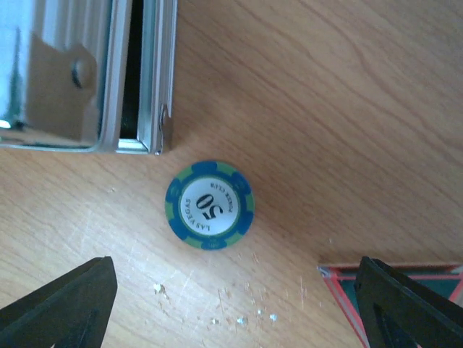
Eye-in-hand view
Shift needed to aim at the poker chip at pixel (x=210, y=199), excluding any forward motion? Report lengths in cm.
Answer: left by 1.1 centimetres, up by 0.7 centimetres
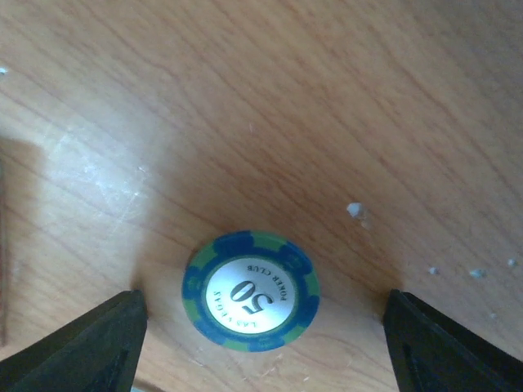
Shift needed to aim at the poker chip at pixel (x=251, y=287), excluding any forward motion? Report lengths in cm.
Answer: left by 0.4 centimetres, up by 0.8 centimetres
